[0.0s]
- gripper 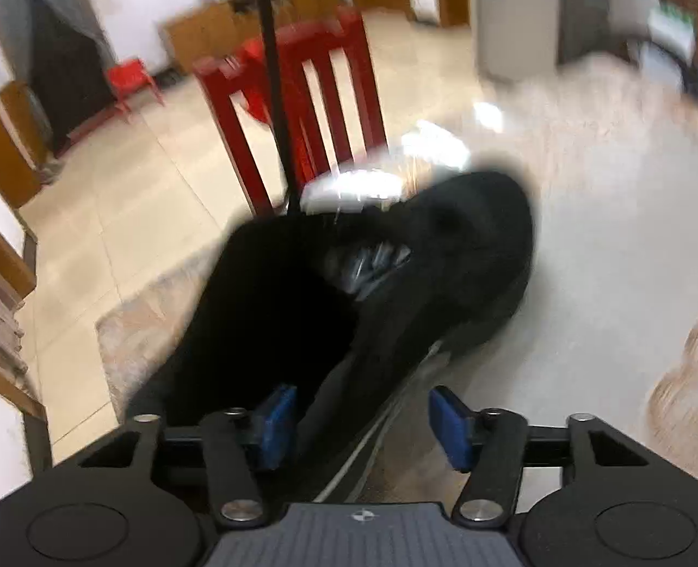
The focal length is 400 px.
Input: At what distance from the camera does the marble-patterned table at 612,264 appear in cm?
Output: about 26 cm
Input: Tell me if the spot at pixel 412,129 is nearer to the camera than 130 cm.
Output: no
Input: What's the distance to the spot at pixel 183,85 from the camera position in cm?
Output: about 293 cm
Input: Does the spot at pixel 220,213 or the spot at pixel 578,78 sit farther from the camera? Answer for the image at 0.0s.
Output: the spot at pixel 220,213
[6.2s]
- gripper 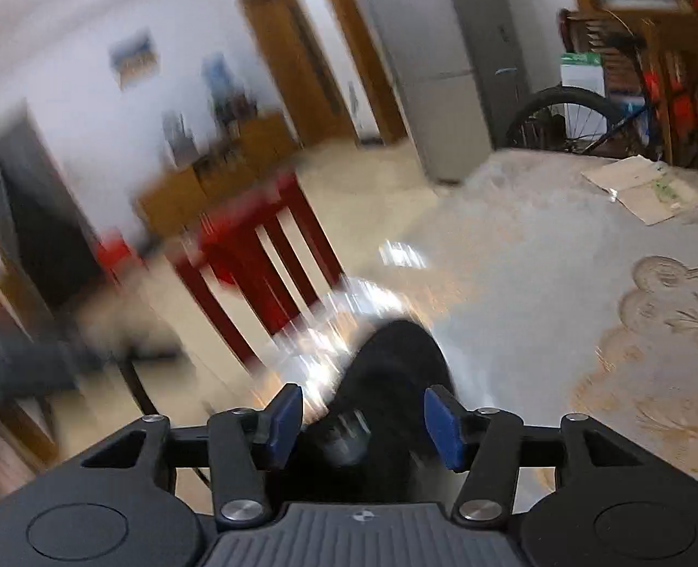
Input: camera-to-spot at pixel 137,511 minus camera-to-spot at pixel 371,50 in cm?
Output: about -276 cm
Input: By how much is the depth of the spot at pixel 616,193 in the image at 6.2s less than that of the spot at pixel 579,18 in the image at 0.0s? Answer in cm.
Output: 88 cm
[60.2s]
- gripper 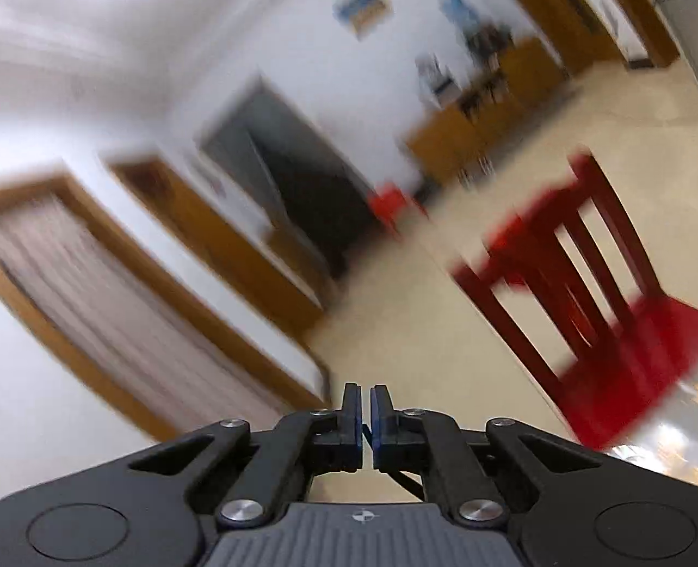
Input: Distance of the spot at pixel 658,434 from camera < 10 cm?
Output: no
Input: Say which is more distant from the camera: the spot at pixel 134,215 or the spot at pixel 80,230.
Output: the spot at pixel 134,215
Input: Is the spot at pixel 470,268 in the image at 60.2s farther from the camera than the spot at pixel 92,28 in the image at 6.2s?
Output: no
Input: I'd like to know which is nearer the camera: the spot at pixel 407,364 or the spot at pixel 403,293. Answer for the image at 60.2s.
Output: the spot at pixel 407,364
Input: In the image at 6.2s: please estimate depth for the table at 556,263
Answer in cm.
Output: about 41 cm
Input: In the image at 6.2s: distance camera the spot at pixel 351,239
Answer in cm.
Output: about 222 cm
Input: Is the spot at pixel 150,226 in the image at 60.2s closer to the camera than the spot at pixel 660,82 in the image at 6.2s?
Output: no
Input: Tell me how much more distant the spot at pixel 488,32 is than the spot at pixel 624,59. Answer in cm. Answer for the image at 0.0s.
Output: about 52 cm
